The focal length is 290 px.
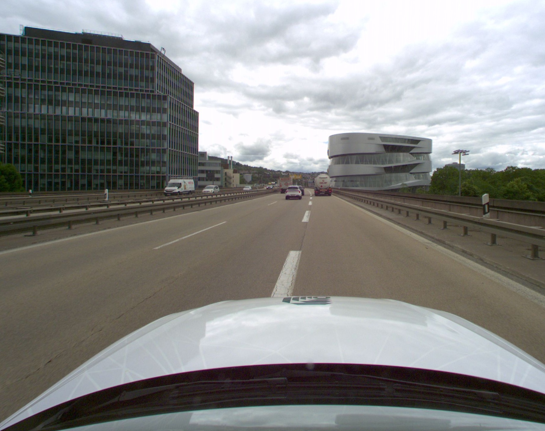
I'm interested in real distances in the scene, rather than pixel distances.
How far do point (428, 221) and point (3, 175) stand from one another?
38809 mm

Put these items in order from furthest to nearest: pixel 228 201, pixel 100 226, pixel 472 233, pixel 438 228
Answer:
pixel 228 201
pixel 100 226
pixel 438 228
pixel 472 233

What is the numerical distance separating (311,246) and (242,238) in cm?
232

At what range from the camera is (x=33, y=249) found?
8.46m

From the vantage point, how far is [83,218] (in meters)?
11.8

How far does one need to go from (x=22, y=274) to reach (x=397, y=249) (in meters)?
7.56

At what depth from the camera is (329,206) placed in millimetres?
21317

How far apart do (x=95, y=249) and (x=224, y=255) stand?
3707mm

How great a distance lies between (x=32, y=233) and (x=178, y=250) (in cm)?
599

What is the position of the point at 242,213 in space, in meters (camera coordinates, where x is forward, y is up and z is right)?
(17.79, 0.20, -1.67)

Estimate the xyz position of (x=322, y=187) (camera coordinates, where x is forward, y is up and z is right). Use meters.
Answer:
(43.53, 4.27, 7.67)

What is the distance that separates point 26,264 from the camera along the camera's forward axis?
6861 millimetres

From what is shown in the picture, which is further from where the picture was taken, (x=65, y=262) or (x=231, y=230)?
(x=231, y=230)

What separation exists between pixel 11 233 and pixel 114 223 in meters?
3.44

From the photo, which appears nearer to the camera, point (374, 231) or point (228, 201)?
point (374, 231)

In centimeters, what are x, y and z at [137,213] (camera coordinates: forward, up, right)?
(1568, 15, -670)

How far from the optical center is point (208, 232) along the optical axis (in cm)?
1052

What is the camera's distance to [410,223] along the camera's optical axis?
10.7m

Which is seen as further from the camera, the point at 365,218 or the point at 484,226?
the point at 365,218

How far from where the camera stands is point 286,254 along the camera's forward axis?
22.5 ft

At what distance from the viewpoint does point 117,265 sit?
6.37 meters

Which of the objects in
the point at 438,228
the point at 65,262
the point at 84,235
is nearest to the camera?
the point at 65,262

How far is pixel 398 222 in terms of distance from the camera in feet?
37.6
